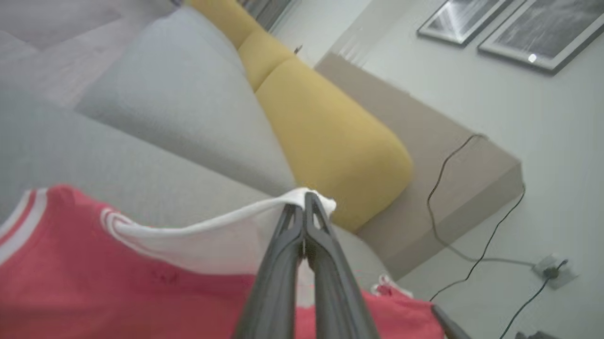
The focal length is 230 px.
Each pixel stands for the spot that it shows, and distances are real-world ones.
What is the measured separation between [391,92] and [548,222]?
2.464 feet

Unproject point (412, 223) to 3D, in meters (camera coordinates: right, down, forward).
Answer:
(0.391, 0.158, 0.814)

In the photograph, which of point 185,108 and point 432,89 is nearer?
point 185,108

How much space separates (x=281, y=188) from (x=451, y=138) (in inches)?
24.03

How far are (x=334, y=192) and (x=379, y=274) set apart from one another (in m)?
0.28

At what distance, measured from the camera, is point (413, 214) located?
818 mm

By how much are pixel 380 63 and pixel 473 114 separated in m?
0.84

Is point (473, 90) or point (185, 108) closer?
point (185, 108)

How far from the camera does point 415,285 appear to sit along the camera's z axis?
2.995 ft

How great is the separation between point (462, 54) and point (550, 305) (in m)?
1.20

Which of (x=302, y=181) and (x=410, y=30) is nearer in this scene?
(x=302, y=181)

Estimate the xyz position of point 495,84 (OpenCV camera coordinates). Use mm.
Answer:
(871, -432, 1006)

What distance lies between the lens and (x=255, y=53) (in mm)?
1957

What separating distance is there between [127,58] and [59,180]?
1.749 ft

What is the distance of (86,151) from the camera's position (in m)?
0.24

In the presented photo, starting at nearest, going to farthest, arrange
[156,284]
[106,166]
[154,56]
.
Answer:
[156,284] < [106,166] < [154,56]

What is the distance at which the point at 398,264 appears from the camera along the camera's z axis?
34.09 inches

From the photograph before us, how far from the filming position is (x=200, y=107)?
1.933 feet

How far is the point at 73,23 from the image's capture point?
1105mm

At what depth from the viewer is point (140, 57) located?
0.59 metres

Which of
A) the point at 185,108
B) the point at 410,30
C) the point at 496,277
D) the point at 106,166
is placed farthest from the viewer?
the point at 410,30

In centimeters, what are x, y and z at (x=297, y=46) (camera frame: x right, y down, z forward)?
(-4.5, -127.9, 219.0)

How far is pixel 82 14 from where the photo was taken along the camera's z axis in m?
1.24
